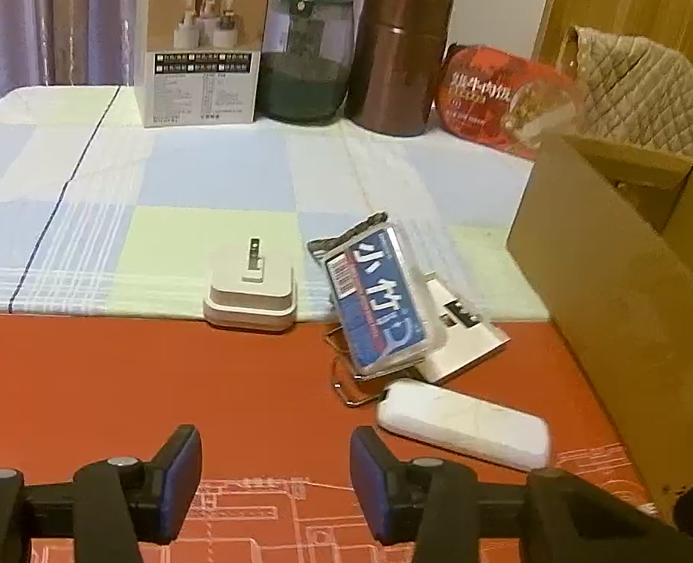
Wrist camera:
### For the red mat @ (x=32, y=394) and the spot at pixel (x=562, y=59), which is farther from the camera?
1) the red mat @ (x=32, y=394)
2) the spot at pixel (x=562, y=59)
2

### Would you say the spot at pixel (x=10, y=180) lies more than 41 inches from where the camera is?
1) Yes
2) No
2

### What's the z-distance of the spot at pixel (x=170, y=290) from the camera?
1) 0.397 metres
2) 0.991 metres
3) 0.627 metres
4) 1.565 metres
1

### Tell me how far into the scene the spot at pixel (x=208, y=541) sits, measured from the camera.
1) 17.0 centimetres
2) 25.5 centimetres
2

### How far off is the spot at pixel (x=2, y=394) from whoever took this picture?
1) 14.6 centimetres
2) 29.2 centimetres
2

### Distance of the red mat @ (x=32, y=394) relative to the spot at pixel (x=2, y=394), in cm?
2.1 centimetres

